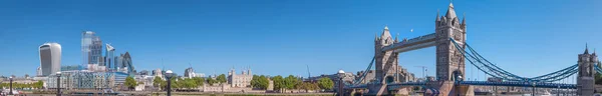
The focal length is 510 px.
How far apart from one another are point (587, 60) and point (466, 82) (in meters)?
24.8

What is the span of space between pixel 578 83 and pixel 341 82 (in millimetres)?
41057

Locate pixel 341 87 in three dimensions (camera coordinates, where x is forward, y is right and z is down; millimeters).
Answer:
(28453, 2259, 2203)

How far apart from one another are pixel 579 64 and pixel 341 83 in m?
39.8

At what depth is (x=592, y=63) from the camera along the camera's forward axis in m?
55.8

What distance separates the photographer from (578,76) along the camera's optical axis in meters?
58.1

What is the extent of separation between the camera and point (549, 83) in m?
67.4

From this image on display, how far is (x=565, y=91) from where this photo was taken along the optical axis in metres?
78.3

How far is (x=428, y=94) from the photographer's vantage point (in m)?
25.5

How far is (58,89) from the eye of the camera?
4184 cm

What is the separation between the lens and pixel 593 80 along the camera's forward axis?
186 ft

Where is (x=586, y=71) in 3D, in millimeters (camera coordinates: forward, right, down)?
(56531, 31532, 2605)

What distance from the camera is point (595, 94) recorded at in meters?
72.9

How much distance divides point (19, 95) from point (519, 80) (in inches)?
2668

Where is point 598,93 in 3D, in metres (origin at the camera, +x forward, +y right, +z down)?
(77.94, 45.31, 6.95)

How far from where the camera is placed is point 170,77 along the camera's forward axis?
87.0 ft
